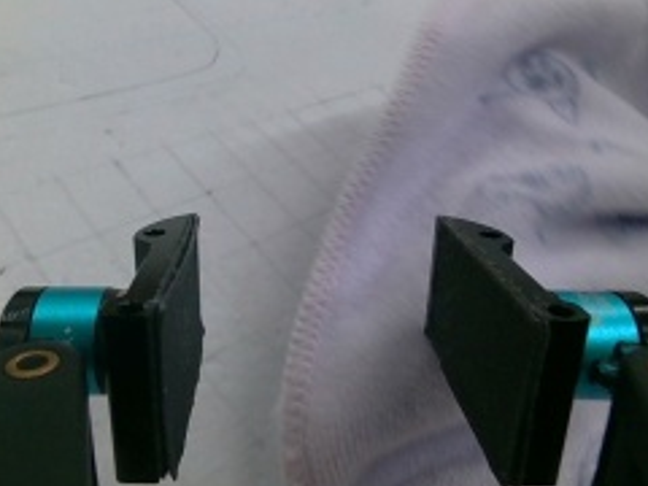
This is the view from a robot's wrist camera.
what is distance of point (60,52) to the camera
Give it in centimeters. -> roughly 20.7 cm
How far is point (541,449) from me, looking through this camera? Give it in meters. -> roughly 0.077 m
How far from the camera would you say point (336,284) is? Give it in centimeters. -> roughly 10.8 cm
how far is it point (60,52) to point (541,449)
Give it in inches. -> roughly 8.0 in
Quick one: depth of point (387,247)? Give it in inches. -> roughly 4.7 in
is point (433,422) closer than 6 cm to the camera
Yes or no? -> no
